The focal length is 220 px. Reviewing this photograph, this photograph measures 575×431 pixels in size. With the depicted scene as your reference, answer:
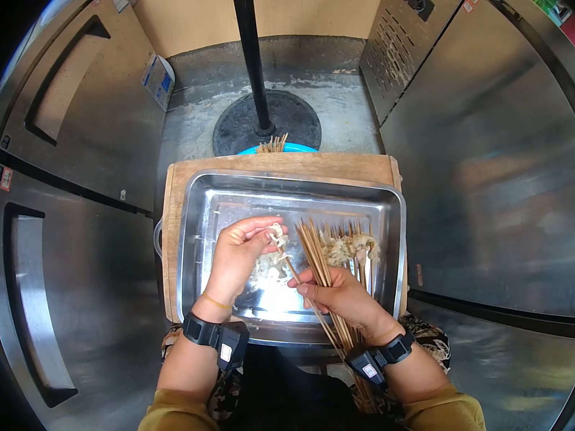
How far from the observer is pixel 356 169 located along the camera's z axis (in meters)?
0.413

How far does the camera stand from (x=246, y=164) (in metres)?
0.414

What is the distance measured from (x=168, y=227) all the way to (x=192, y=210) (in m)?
0.083

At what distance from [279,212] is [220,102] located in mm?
726

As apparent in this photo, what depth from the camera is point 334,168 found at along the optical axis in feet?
1.351

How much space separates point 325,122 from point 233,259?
0.753 m

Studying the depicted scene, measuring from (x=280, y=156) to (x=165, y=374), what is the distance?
42.0 centimetres

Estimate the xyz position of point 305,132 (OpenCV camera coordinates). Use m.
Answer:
(0.061, -0.302, 0.767)

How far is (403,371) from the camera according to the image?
0.718ft

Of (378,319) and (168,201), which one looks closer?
(378,319)

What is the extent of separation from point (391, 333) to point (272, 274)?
22.1 cm

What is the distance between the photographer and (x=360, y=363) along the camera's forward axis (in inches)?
9.44

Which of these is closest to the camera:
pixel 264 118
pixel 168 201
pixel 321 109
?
pixel 168 201

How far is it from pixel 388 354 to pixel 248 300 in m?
0.251

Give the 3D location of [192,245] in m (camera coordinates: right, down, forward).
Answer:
(-0.170, 0.052, 0.365)

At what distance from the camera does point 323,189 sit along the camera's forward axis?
1.304ft

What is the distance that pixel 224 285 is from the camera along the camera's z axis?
0.832ft

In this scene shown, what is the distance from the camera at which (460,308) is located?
330mm

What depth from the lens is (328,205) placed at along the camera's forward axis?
39.6cm

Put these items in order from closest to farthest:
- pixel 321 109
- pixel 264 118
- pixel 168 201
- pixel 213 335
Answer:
pixel 213 335 → pixel 168 201 → pixel 264 118 → pixel 321 109

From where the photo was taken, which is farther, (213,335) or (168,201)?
(168,201)

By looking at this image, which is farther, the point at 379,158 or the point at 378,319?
the point at 379,158

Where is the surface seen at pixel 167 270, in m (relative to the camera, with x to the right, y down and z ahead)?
(-0.239, 0.107, 0.383)
